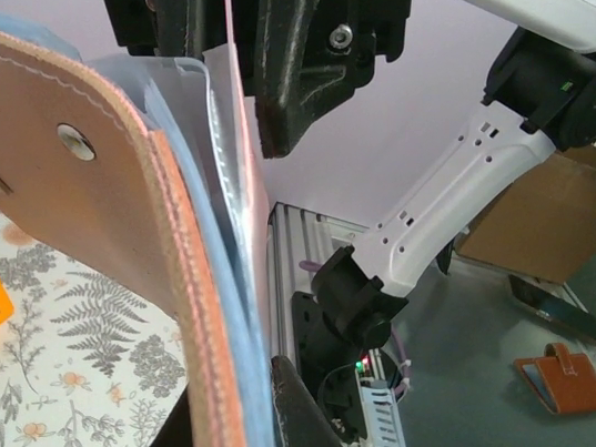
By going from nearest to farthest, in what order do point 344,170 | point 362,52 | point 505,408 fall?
1. point 362,52
2. point 505,408
3. point 344,170

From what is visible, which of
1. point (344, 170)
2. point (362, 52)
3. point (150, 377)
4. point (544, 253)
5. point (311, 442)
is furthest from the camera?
point (544, 253)

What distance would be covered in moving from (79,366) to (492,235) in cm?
70.6

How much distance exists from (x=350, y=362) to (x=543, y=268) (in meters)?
0.561

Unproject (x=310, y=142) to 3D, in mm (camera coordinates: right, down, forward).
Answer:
(16, -128, 761)

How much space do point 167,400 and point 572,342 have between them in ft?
2.183

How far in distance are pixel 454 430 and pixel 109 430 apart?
1.267 feet

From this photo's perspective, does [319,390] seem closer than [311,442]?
No

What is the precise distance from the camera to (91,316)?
0.499m

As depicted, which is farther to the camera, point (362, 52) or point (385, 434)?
point (385, 434)

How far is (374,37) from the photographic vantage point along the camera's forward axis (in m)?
0.161

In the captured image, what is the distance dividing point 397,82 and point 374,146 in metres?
0.107

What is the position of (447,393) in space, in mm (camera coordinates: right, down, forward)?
(181, 209, 623)

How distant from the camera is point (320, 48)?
0.145 m

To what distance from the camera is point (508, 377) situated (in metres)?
0.693

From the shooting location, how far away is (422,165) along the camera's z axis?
2.659 feet

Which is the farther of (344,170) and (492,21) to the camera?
(344,170)

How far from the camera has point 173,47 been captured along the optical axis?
0.099 m

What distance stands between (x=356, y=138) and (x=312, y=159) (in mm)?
77

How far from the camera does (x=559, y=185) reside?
0.833m

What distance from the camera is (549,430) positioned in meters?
0.642

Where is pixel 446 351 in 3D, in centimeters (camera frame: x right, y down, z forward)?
(19.9, 17.3, 68.7)

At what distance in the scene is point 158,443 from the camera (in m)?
0.061
